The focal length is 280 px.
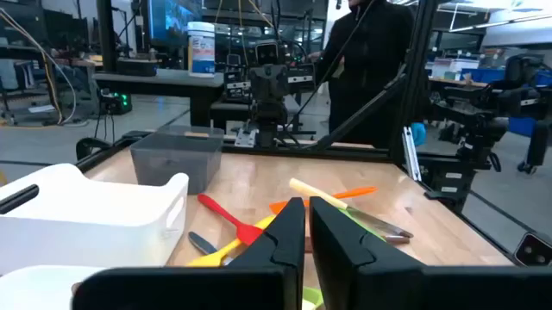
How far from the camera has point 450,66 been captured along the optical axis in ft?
14.098

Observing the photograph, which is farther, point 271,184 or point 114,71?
point 114,71

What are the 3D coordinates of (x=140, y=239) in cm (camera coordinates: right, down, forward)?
(-14.7, 8.7, 29.5)

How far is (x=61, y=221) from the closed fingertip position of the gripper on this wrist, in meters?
0.288

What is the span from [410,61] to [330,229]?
72.8cm

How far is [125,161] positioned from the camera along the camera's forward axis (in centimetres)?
63.2

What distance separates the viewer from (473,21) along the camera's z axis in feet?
14.288

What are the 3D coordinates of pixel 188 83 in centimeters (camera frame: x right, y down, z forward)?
(-33.4, -27.9, 103.7)

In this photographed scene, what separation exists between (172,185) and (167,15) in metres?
0.912

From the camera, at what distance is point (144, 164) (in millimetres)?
480

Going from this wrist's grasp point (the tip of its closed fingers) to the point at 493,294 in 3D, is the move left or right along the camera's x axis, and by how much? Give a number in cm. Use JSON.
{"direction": "right", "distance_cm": 1.8}

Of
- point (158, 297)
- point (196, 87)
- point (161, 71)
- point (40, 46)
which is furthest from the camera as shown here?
point (40, 46)

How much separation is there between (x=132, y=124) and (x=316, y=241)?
3.648 metres

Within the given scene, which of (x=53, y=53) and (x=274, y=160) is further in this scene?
(x=53, y=53)

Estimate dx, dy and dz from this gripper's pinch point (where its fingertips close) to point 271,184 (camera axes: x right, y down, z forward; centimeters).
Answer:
(-2.5, 3.6, 46.7)

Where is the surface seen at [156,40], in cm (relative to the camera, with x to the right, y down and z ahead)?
(-42.3, -41.0, 96.4)

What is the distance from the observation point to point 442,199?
55.7 centimetres

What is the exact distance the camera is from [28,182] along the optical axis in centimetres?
35.6

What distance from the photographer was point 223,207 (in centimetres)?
47.5

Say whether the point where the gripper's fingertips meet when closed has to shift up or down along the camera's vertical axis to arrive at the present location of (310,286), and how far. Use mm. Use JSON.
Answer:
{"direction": "down", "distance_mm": 128}

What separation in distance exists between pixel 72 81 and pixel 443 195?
193.53 inches

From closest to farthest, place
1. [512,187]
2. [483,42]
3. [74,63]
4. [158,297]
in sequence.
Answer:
1. [158,297]
2. [512,187]
3. [74,63]
4. [483,42]

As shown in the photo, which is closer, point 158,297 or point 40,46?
point 158,297

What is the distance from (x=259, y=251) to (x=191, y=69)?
1.213m

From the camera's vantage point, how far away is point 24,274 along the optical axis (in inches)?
7.82

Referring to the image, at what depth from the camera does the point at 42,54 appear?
11.253ft

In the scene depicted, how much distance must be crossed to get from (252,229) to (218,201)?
13.0cm
